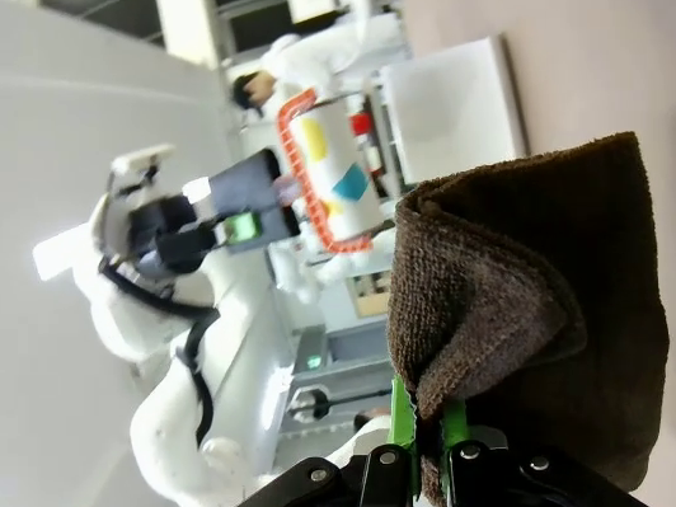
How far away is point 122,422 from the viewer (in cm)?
228.3

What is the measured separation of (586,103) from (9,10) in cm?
271.2

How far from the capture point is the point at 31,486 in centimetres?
148.3

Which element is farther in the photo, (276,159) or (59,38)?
(59,38)

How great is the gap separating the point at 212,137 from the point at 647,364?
5.13m

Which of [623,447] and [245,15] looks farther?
[245,15]

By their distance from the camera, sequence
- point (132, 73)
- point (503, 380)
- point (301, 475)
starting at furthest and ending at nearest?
point (132, 73)
point (503, 380)
point (301, 475)

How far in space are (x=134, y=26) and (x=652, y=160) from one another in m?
6.33

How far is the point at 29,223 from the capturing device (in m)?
1.91

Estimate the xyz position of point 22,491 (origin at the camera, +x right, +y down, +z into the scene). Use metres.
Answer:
(-1.313, 0.976, 1.421)

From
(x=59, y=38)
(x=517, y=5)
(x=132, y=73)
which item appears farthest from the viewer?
(x=132, y=73)

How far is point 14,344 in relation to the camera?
165.6cm

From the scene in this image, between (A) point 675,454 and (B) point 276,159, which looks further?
(B) point 276,159

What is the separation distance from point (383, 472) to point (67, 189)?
105.28 inches

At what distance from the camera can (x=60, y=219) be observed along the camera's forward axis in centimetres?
215.4

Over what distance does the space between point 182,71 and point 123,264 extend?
443.5 centimetres

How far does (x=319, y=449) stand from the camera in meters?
3.96

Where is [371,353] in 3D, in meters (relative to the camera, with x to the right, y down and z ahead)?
(0.396, 1.176, 5.341)

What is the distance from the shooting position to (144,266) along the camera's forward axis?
450 millimetres

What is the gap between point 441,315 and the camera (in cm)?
11.7

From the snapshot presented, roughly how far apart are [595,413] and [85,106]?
308.3 centimetres

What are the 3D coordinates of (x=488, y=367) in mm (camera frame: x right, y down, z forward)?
(39, 29, 113)

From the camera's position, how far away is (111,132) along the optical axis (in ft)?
9.20
